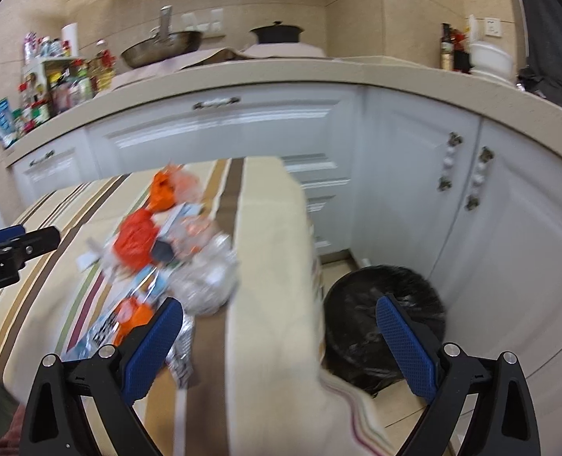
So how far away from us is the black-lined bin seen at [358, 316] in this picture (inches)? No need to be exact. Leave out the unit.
20
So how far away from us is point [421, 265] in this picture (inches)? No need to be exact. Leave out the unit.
20
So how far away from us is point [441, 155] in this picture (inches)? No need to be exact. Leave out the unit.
15
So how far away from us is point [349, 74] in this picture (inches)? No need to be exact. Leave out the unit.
21
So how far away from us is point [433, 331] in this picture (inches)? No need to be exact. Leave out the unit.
16
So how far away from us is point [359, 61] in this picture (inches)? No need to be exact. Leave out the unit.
28
